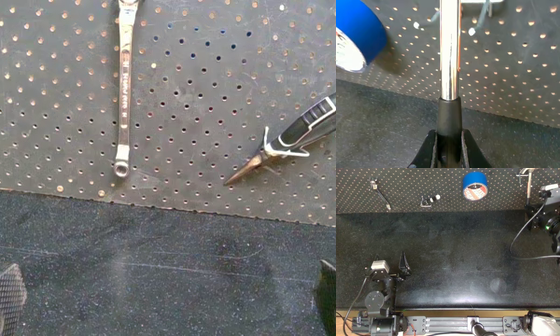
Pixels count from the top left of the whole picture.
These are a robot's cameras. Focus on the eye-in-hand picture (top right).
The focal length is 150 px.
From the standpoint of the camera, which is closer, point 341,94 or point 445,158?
point 445,158

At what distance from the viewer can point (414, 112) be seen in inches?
13.77

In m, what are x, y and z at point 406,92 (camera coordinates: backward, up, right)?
(-0.369, -0.021, -0.101)

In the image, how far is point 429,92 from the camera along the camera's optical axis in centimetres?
32.5

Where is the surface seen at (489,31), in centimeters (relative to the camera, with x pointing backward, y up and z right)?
(-15.6, 5.4, 4.2)

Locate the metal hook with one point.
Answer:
[487,6]

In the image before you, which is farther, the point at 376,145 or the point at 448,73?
the point at 376,145

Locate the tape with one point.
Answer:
(339,33)

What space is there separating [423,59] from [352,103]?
293 mm

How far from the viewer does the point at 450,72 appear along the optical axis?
0.08m

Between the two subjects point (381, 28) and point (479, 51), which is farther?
point (381, 28)

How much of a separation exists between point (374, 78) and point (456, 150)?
33.1cm

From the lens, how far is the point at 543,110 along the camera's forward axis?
23.7 cm

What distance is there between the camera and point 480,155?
0.228ft

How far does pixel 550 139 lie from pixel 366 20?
1.096 feet

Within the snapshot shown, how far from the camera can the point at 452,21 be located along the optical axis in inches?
2.86

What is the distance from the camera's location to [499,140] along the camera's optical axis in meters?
0.28

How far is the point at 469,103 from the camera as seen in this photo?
30.3cm

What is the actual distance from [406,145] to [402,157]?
2.1 cm
